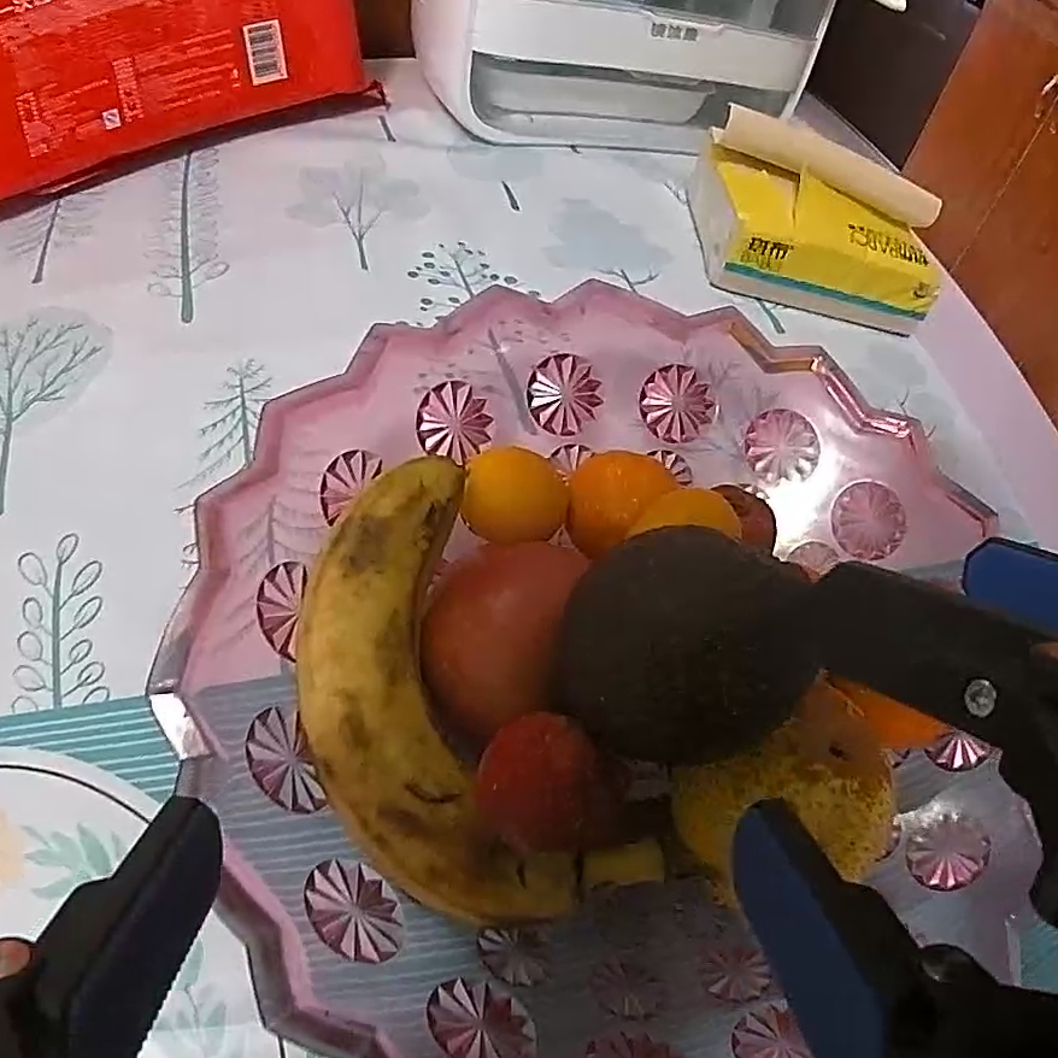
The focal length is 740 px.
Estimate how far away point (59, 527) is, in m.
0.257
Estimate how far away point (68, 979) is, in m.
0.070
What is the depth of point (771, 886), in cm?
10.0
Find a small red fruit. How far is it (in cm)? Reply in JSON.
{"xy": [548, 793], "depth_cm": 16.3}
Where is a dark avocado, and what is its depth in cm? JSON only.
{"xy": [683, 657], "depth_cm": 15.1}
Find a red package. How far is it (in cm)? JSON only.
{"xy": [87, 53], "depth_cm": 28.8}
